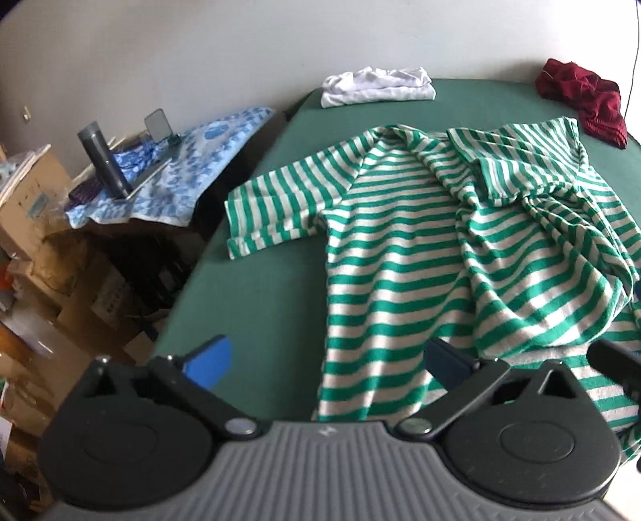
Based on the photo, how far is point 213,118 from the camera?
83.8cm

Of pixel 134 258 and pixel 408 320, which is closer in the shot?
pixel 408 320

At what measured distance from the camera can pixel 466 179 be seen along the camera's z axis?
299 millimetres

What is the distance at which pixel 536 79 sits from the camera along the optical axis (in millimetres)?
521

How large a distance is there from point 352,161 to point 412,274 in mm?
219

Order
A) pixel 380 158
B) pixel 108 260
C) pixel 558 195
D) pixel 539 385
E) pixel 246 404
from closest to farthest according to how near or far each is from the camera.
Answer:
pixel 539 385 → pixel 246 404 → pixel 558 195 → pixel 380 158 → pixel 108 260

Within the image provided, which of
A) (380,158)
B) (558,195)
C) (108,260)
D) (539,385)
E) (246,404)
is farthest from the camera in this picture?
(108,260)

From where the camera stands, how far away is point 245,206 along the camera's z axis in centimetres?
35.5

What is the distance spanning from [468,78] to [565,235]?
65.8cm

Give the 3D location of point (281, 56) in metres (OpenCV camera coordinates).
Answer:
(-0.137, -0.586, 0.670)

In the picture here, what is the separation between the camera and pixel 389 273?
24.6 centimetres

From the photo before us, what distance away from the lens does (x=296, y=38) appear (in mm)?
625

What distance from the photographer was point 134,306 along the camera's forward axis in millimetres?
1152

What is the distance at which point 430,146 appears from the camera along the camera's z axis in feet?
1.226

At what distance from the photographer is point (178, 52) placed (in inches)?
25.70

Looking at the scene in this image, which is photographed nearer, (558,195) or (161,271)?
(558,195)

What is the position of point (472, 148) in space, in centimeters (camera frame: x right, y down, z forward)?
(19.0, -16.2, 34.7)

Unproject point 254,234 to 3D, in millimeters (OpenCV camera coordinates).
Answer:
(-81, -36, 313)

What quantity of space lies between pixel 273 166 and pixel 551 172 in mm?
394

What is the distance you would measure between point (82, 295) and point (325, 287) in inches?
46.79

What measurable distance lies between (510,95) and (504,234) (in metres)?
0.532

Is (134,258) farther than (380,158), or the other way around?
(134,258)

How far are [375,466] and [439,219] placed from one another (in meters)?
0.271
